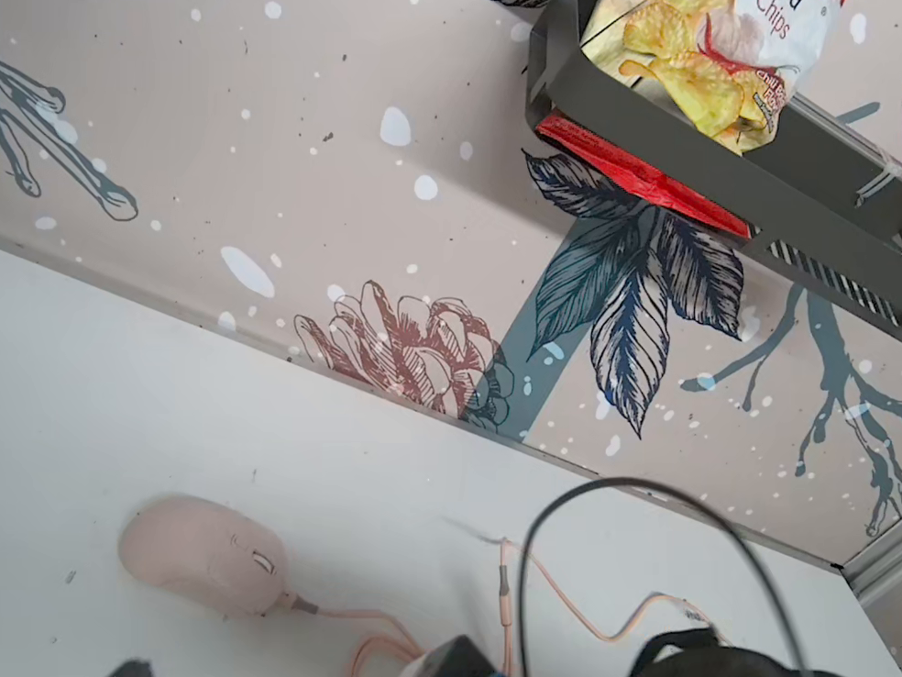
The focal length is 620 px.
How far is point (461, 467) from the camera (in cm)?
64.3
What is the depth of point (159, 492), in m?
0.457
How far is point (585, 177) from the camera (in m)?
0.602
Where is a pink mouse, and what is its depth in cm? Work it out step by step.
Location: (197, 548)
Endpoints: (130, 522), (285, 585)
Apparent size = √((285 − 130)² + (585 − 522)²) = 167 px
Physical size ≈ 11.0 cm
Depth = focal length × physical size ÷ apparent size = 620 × 11.0 ÷ 167 = 40.8 cm
